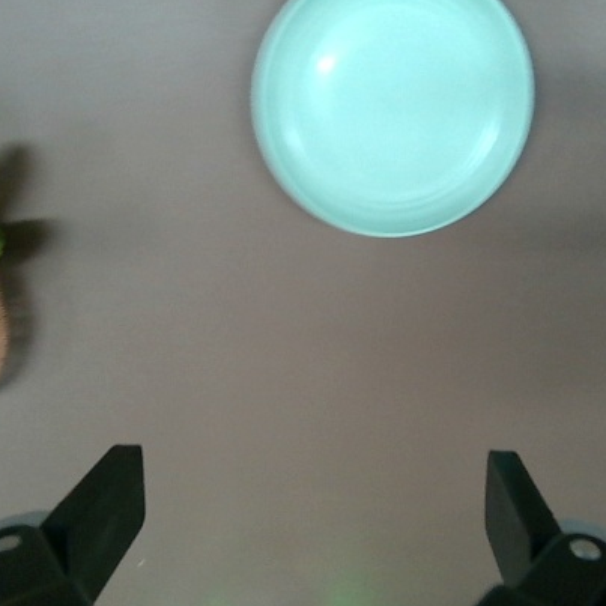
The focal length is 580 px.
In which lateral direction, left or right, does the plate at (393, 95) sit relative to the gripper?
Right
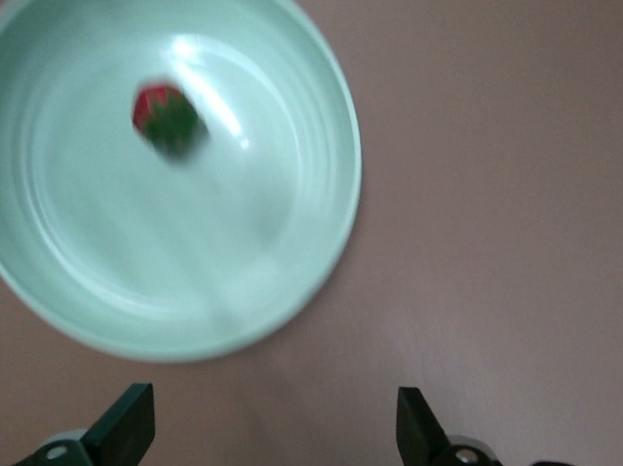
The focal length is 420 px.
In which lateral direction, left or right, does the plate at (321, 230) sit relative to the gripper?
Right
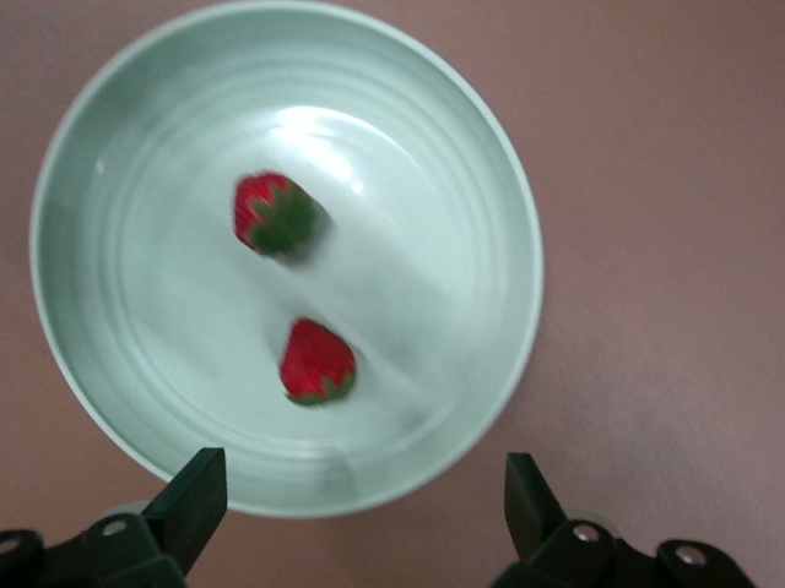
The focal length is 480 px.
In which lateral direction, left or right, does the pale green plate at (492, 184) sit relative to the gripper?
Right
